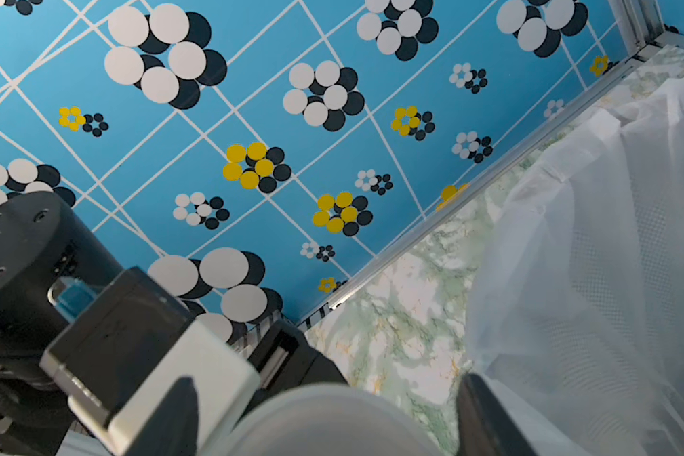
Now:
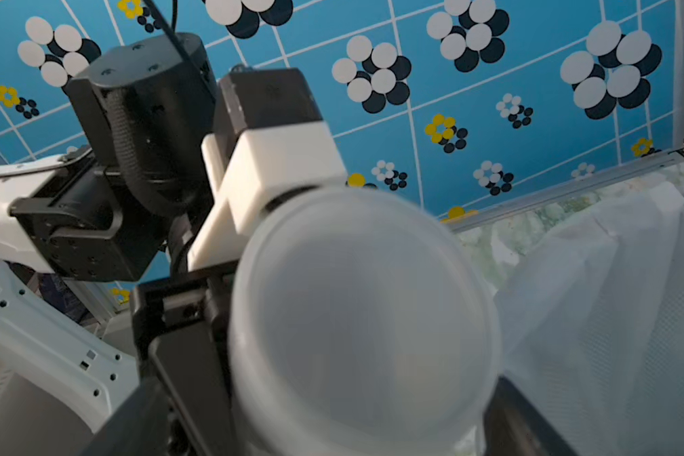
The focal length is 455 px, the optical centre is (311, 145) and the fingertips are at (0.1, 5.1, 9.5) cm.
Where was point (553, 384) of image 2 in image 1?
[567, 339]
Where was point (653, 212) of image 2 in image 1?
[594, 143]
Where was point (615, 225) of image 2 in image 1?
[564, 169]
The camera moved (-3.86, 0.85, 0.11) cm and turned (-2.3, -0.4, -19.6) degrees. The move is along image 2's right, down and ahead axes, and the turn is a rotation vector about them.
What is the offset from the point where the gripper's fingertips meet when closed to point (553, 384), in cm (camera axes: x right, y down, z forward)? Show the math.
Same point in image 1: (567, 339)
Lens distortion: small
Corrected for the turn = (567, 339) rotated by (2.3, 0.4, 19.6) degrees = (490, 392)
Parallax in x = 490 - 553 = -63 px
Pixels from centre = 490 - 311 = 179 px
Depth = (focal length · move right - pixels from centre · move ahead) / parallax = (455 · (-3.86) - 179 · 0.11) / (-63) = (-1756.3 - 19.69) / (-63) = -1775.99 / (-63) = 28.2 cm
Right of the camera ≈ 14.9 cm
Down from the camera ≈ 13.9 cm
From the fingertips = (right, down, depth) - fingertips = (14.9, 13.9, 28.2) - (0.1, 5.1, 9.5) = (14.8, 8.8, 18.7) cm
Between the fingers? no
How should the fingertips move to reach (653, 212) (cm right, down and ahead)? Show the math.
Same point in image 1: (594, 143)
Lens distortion: small
Corrected for the turn = (594, 143) rotated by (2.3, 0.4, 19.6) degrees = (585, 221)
Parallax in x = 585 - 653 = -68 px
Pixels from centre = 585 - 311 = 274 px
Depth = (focal length · move right - pixels from centre · move ahead) / parallax = (455 · (-3.86) - 274 · 0.11) / (-68) = (-1756.3 - 30.14) / (-68) = -1786.44 / (-68) = 26.3 cm
Right of the camera ≈ 19.7 cm
Down from the camera ≈ 3.7 cm
From the fingertips = (right, down, depth) - fingertips = (19.7, 3.7, 26.3) - (0.1, 5.1, 9.5) = (19.6, -1.4, 16.8) cm
Between the fingers? no
